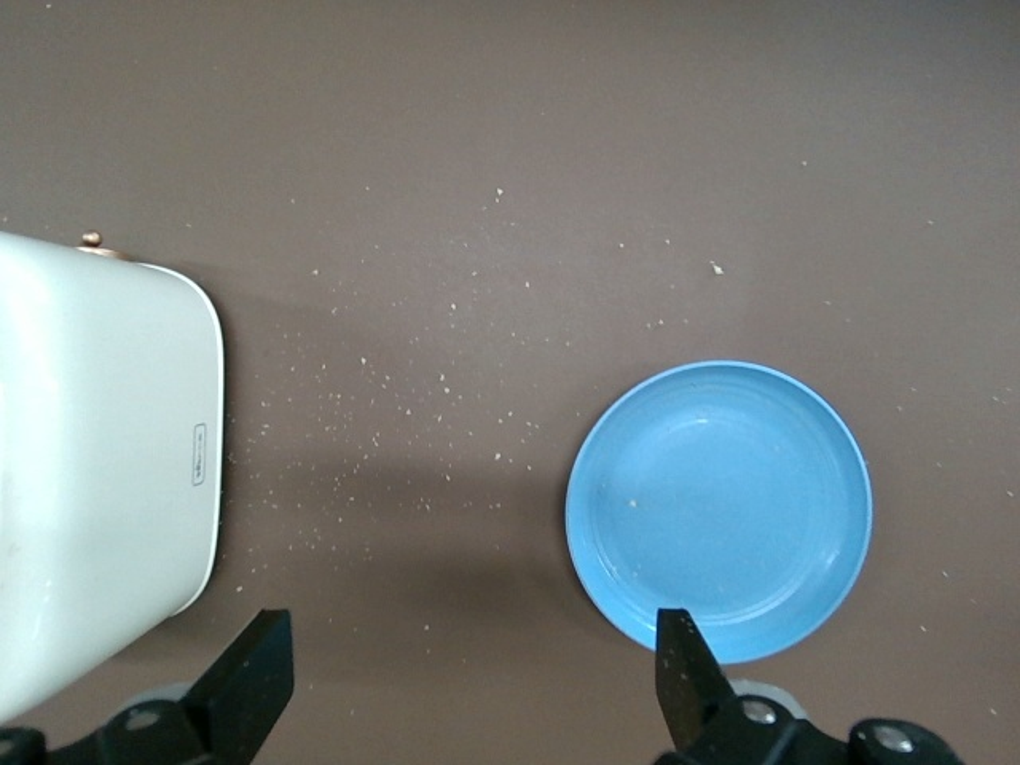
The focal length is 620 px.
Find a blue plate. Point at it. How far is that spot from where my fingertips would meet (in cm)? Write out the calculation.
Where the fingertips would meet: pixel (476, 622), depth ≈ 16.4 cm
Blue plate: pixel (721, 490), depth ≈ 41.4 cm
Ahead = object depth − fingertip depth = 41.4 − 16.4 = 25.0 cm
Right of the fingertips ≈ 14.9 cm
Down from the fingertips ≈ 0.6 cm
Distance = √(ahead² + right² + down²) = √(25.0² + 14.9² + 0.6²) = 29.1 cm
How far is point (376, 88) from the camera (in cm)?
40.7
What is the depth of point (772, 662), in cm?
42.6
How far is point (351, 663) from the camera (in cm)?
42.4
